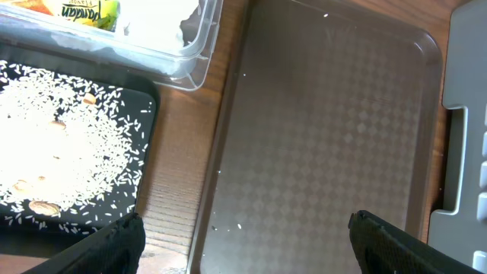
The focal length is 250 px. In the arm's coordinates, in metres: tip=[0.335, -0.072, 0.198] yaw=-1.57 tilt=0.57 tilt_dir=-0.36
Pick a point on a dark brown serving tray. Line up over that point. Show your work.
Dark brown serving tray: pixel (323, 143)
Where the gripper would land: (206, 178)
Offset right in the picture ≈ 0.152 m
Offset up in the picture ≈ 0.045 m
Picture right, in the arm's axes = (cos(yaw), sin(yaw)) = (cos(-1.57), sin(-1.57)) = (0.001, -1.000)
Picture up, in the arm's axes = (-sin(yaw), cos(yaw)) = (1.000, 0.001)
Move = offset right · picture right + offset up · picture up = 0.152 · (0.001, -1.000) + 0.045 · (1.000, 0.001) = (0.045, -0.152) m
New position = tip + move = (0.335, -0.072) + (0.045, -0.152) = (0.380, -0.224) m
Distance to move = √(0.045² + (-0.152)²) = 0.159 m
Lined up before moving (within 0.02 m)? 0.159 ≥ 0.02, so no
